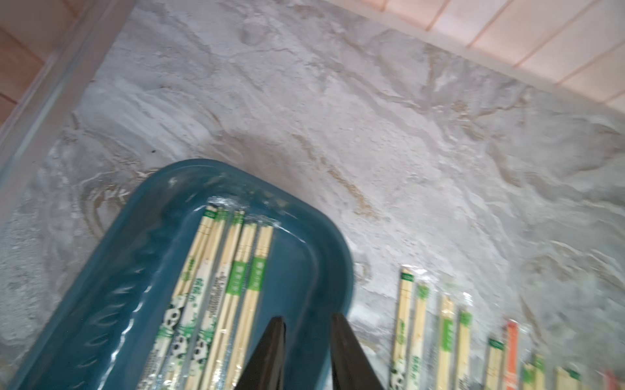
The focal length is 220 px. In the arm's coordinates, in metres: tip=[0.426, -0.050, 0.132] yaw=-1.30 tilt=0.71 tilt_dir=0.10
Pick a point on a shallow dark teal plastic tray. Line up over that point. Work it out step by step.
Shallow dark teal plastic tray: at (92, 347)
Where the gripper would land: (289, 286)
Gap right in the picture ≈ -0.147 m
Gap up in the picture ≈ -0.035 m
Picture right, in the arm's axes = (cos(yaw), sin(yaw)) = (cos(-1.30), sin(-1.30)) = (0.267, -0.964)
Picture up, in the arm's axes = (-sin(yaw), cos(yaw)) = (0.964, 0.267)
Move = gap right * picture right + gap up * picture up = -0.147 * (0.267, -0.964) + (-0.035) * (0.964, 0.267) = (-0.073, 0.132) m
New position = tip + move = (0.426, -0.050) + (-0.073, 0.132) = (0.353, 0.082) m
Distance to move = sqrt((-0.073)^2 + 0.132^2) = 0.151 m
Already lined up (within 0.02 m)? 0.151 >= 0.02, so no
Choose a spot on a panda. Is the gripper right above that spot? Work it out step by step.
Panda: at (179, 348)
Where the gripper would land: (289, 286)
Gap right in the picture ≈ -0.092 m
Gap up in the picture ≈ -0.045 m
Picture right, in the arm's axes = (cos(yaw), sin(yaw)) = (cos(-1.30), sin(-1.30)) = (0.267, -0.964)
Picture up, in the arm's axes = (-sin(yaw), cos(yaw)) = (0.964, 0.267)
Move = gap right * picture right + gap up * picture up = -0.092 * (0.267, -0.964) + (-0.045) * (0.964, 0.267) = (-0.068, 0.077) m
New position = tip + move = (0.426, -0.050) + (-0.068, 0.077) = (0.358, 0.027) m
Distance to move = sqrt((-0.068)^2 + 0.077^2) = 0.103 m
Lined up (within 0.02 m)? 0.103 >= 0.02, so no
